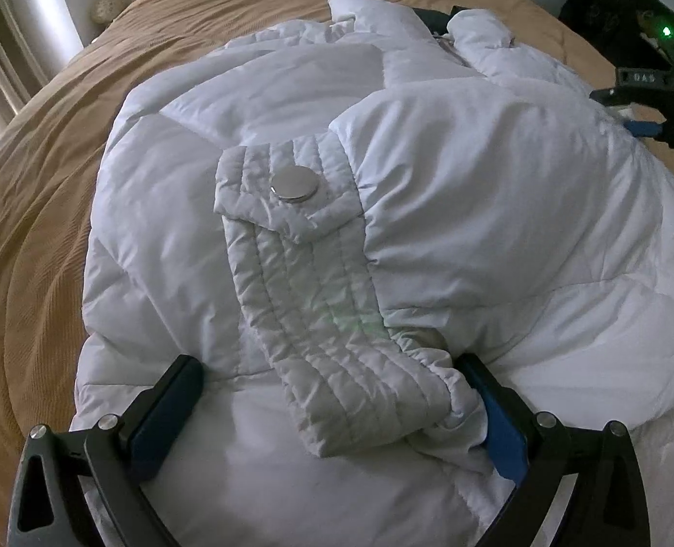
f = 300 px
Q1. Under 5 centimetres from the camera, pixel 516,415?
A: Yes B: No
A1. B

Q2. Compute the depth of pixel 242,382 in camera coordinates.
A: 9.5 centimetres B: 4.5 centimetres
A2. A

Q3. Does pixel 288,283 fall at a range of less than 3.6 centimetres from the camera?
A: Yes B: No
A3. B

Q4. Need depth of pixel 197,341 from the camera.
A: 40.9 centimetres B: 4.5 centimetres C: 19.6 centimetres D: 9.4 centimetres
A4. D

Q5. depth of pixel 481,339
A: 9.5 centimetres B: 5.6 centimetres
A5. A

